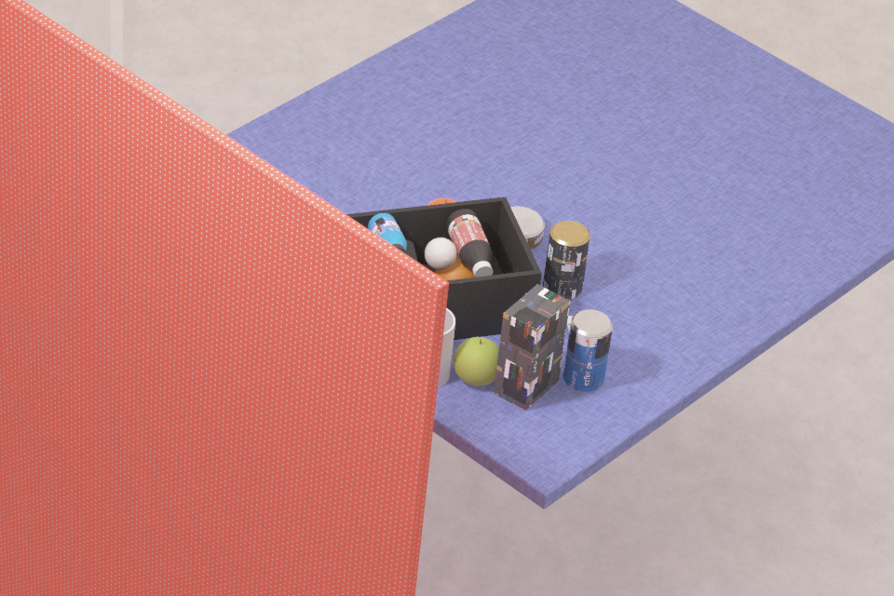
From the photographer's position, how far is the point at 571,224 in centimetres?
451.5

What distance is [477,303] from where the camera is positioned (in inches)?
174.02

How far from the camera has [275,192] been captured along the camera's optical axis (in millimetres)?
3785

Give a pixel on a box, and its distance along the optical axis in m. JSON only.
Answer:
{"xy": [531, 346], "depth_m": 4.261}

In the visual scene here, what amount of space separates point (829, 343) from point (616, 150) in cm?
105.1

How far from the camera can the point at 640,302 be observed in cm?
457.1

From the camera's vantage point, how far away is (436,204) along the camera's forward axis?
4531 millimetres

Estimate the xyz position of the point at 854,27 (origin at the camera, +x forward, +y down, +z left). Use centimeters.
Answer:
(665.1, -64.8, -97.6)

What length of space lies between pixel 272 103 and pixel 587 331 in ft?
6.761

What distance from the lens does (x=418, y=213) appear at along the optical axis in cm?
452.0

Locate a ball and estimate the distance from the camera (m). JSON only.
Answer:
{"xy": [440, 253], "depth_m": 4.447}

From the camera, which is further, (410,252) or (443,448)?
(443,448)

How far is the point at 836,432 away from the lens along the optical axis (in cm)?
553.5

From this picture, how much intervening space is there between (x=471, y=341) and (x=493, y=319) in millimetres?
112

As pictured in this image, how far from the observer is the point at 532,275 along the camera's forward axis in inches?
173.77

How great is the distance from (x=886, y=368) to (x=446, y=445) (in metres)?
0.958

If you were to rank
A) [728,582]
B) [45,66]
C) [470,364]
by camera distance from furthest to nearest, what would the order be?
[728,582] → [470,364] → [45,66]

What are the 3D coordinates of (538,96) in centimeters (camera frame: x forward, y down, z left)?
(499.1, -36.3, -16.5)

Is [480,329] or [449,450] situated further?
[449,450]
